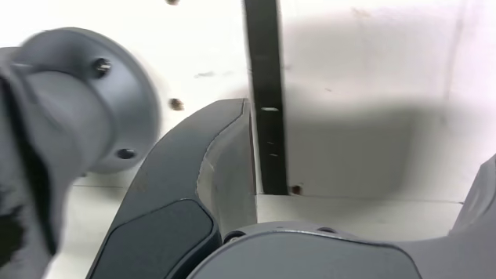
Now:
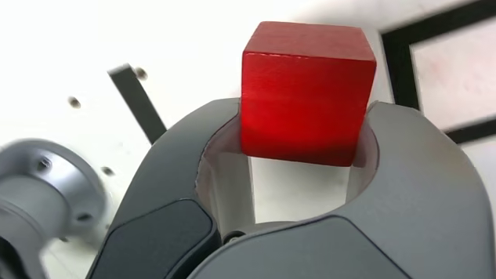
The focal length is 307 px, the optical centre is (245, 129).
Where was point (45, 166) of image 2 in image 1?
[103, 73]
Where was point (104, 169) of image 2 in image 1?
[172, 101]
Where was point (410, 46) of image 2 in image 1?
out of view
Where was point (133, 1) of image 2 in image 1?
out of view
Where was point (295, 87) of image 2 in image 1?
out of view
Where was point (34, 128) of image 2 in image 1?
[98, 19]
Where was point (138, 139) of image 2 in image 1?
[236, 74]
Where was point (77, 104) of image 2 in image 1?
out of view
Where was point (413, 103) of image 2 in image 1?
out of view
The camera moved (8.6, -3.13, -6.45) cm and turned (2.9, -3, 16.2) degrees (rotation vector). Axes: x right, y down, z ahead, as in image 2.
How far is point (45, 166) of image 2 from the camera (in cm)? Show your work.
Same point in image 1: (103, 73)
Lens distortion: small
With the camera's turn undone = (103, 73) rotated by (-2.9, 3, -16.2) degrees = (115, 128)
Shift in x = 115 - 45 = 70 px
Pixels from centre = 115 - 245 = -130 px
Depth = (focal length * move right - pixels from centre * move ahead) / shift = (307 * 8.6 - (-130) * (-6.45)) / 70 = (2640.2 - 838.5) / 70 = 1801.7 / 70 = 25.7 cm
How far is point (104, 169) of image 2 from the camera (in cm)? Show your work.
Same point in image 1: (172, 101)
Lens distortion: small
With the camera's turn undone = (172, 101) rotated by (-2.9, 3, -16.2) degrees = (186, 136)
Shift in x = 186 - 104 = 82 px
Pixels from centre = 186 - 245 = -59 px
Depth = (focal length * move right - pixels from centre * move ahead) / shift = (307 * 8.6 - (-59) * (-6.45)) / 82 = (2640.2 - 380.55) / 82 = 2259.65 / 82 = 27.6 cm
